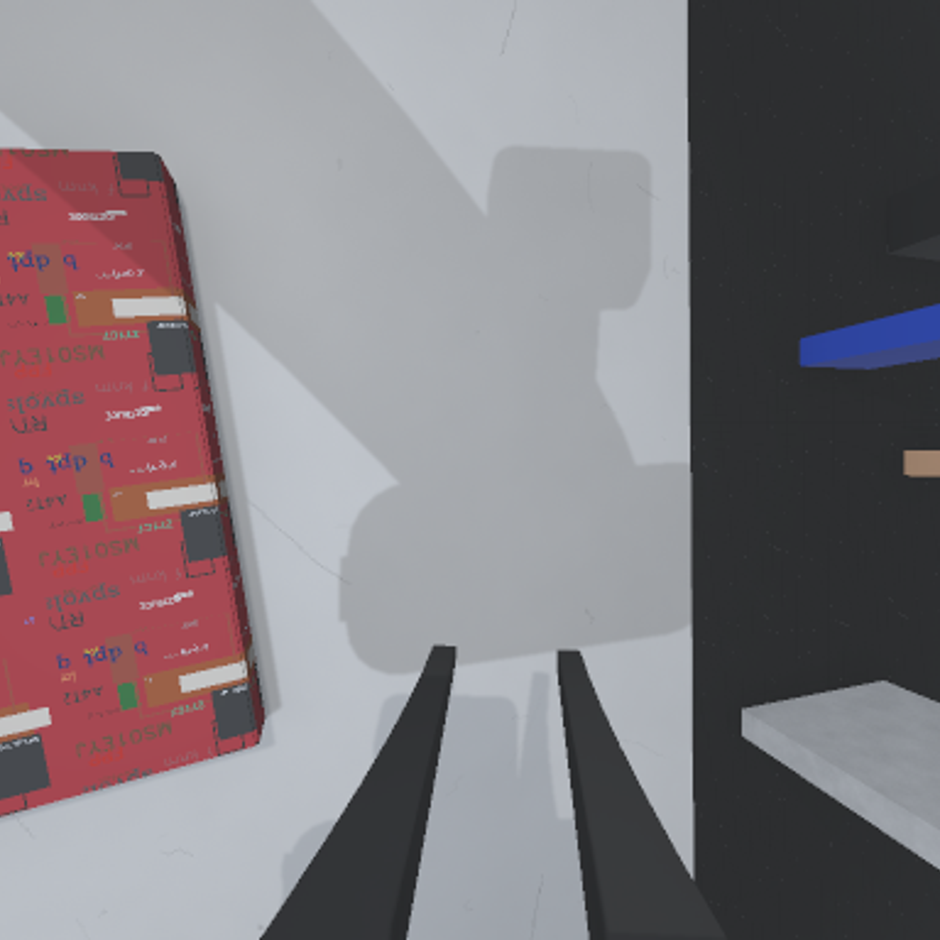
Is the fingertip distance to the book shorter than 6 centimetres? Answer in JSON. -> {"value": false}
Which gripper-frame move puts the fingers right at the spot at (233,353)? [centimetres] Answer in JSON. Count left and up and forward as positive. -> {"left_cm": 9.4, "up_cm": 8.9, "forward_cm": 3.8}
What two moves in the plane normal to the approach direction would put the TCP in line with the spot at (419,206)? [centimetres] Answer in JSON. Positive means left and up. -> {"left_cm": 3.4, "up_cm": 14.3}
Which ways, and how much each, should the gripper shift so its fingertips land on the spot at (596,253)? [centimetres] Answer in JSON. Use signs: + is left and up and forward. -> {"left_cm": -3.6, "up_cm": 13.0, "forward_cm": 9.1}
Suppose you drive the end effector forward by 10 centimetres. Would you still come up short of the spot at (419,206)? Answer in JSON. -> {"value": false}
